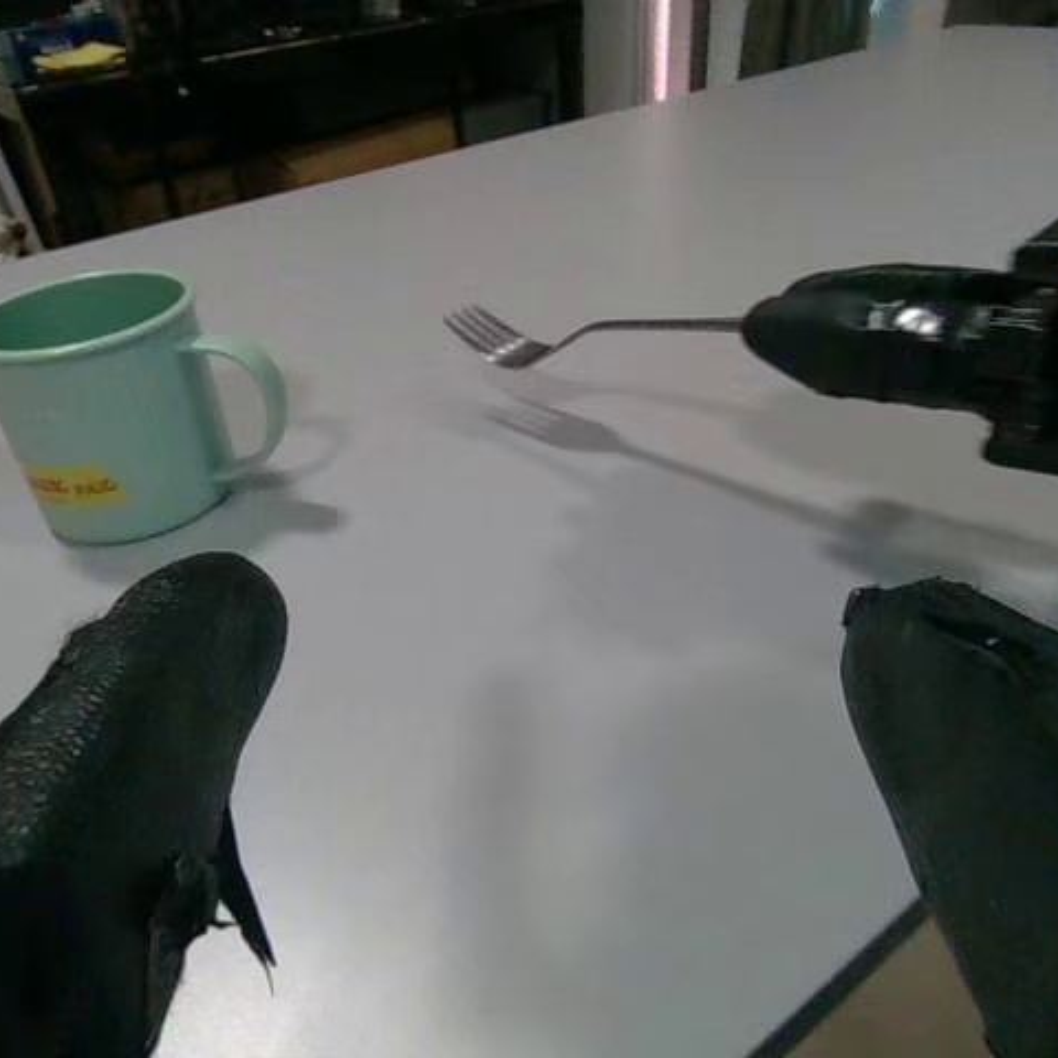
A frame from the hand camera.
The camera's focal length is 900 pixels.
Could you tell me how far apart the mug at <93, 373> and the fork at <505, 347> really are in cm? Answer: I get 16.9 cm.
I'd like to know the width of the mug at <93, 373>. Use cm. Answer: The mug at <93, 373>: about 8.8 cm.
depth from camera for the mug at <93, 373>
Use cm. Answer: Roughly 28.7 cm.
